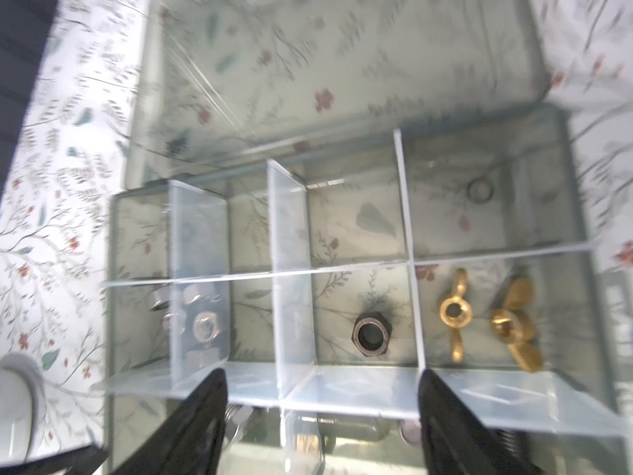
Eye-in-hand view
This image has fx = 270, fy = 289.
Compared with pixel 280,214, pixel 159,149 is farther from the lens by 0.105 meters.
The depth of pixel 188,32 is 0.264 meters.
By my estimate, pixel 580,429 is 0.100 meters from the camera.
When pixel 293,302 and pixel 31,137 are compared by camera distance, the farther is pixel 31,137.
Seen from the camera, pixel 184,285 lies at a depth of 0.180 meters.
